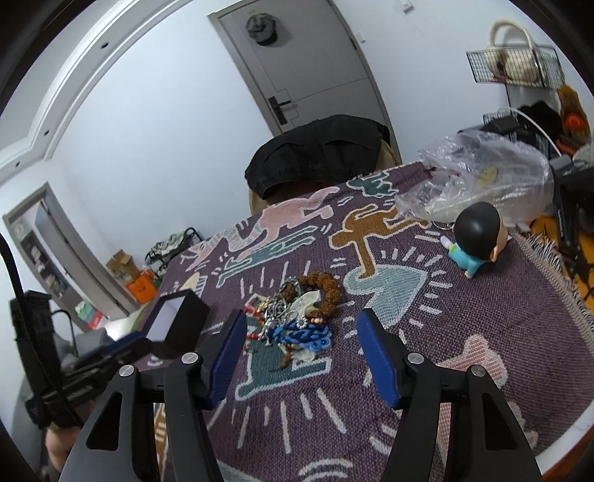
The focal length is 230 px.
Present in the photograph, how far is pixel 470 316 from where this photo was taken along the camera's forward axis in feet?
0.611

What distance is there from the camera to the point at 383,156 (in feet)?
2.018

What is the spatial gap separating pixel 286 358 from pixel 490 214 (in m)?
0.278

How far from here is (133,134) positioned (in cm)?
136.8

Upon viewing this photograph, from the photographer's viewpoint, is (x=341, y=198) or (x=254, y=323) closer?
(x=254, y=323)

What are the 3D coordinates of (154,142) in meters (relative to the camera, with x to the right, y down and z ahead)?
(-1.221, -0.938, 1.452)

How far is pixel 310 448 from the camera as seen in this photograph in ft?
0.519

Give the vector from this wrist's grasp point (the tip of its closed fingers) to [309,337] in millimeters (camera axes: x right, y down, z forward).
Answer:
(9, 56, 115)

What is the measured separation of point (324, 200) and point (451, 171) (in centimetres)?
29.5

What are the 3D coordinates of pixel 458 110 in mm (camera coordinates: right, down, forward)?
(662, -608, 643)

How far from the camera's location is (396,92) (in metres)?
1.088

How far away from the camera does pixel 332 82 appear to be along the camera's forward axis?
1291 mm

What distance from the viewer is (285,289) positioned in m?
0.338

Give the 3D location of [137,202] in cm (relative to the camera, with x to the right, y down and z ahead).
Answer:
(-156.1, -50.4, 174.5)

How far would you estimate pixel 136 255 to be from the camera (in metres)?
2.096

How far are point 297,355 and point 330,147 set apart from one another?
60.9 centimetres

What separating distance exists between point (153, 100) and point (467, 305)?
2150 millimetres

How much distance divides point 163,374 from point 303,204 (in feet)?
1.645

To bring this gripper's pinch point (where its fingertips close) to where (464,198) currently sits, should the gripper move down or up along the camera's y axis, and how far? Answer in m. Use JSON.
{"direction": "up", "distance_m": 0.111}

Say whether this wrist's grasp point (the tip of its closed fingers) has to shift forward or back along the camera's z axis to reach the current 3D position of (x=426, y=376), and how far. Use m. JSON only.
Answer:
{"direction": "back", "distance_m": 0.064}

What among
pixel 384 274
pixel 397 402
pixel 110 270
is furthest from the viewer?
pixel 110 270

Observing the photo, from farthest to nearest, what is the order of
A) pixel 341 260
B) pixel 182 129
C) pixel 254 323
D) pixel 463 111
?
pixel 182 129 → pixel 463 111 → pixel 341 260 → pixel 254 323

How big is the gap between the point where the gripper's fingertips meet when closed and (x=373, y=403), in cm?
13.0

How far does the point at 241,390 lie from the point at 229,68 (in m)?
1.847

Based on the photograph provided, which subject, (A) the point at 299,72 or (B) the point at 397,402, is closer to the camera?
(B) the point at 397,402

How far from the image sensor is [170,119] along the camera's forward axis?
1.361 meters

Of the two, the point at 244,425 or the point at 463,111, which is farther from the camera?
the point at 463,111
